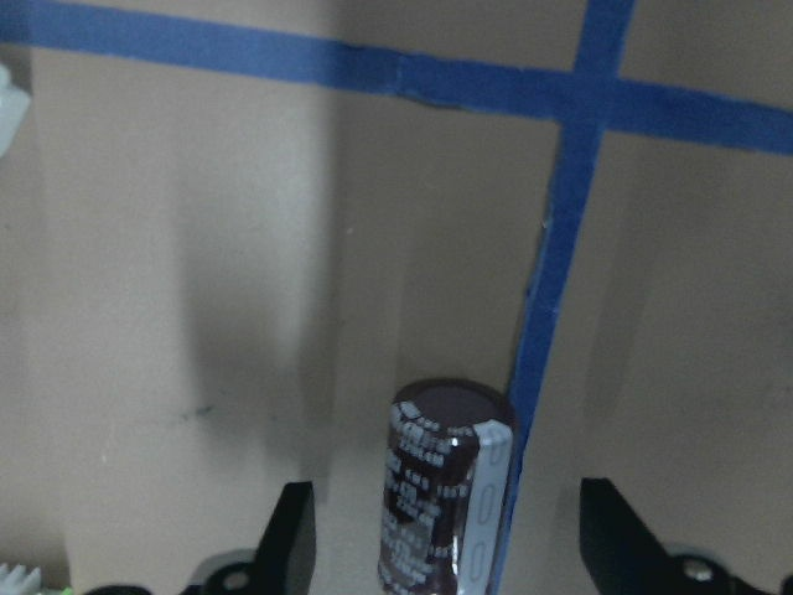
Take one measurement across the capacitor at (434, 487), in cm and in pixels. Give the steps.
Actual size ≈ 2.8 cm
Endpoints: (385, 484), (504, 492)
Apparent size = √((504 − 385)² + (492 − 484)²) = 119 px
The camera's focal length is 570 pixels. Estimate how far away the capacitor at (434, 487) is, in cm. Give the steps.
Depth = focal length × actual size ÷ apparent size = 570 × 2.8 ÷ 119 = 13.4 cm
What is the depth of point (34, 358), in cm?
15.0
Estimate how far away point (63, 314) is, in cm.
14.5
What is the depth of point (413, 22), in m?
0.123
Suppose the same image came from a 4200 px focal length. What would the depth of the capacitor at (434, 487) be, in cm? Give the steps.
Depth = focal length × actual size ÷ apparent size = 4200 × 2.8 ÷ 119 = 98.8 cm
